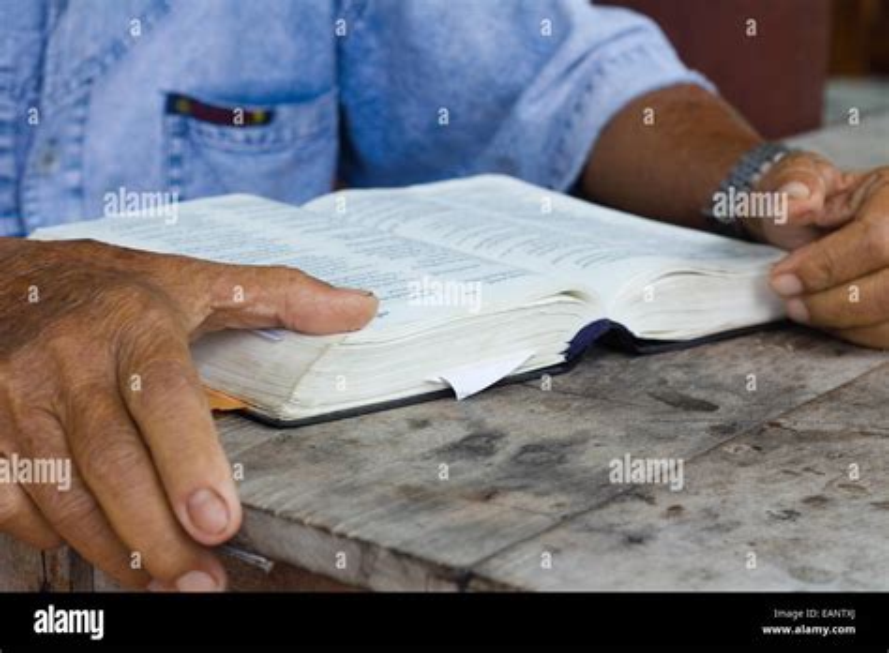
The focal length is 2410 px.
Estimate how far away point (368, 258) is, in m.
0.940
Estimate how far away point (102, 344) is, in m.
0.820
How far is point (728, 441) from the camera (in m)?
0.853
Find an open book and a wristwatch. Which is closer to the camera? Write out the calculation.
Open book: pixel (451, 289), depth ≈ 89.5 cm
Wristwatch: pixel (741, 186), depth ≈ 109.0 cm
Depths: 89.5 < 109.0
Answer: open book
